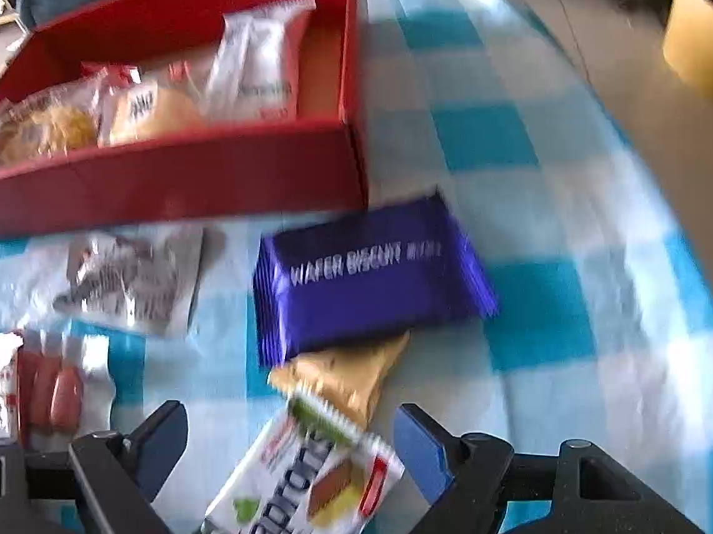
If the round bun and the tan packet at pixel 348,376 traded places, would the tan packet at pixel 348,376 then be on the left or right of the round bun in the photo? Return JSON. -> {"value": "left"}
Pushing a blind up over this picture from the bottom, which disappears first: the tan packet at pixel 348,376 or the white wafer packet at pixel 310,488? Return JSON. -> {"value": "the white wafer packet"}
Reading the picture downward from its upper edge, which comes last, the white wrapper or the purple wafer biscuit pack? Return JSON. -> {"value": "the purple wafer biscuit pack"}
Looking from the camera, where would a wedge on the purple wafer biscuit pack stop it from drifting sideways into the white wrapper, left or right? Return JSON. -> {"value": "left"}
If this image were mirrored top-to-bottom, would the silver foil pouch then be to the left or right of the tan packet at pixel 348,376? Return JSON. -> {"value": "left"}
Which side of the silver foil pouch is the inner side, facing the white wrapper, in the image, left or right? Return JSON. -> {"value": "right"}
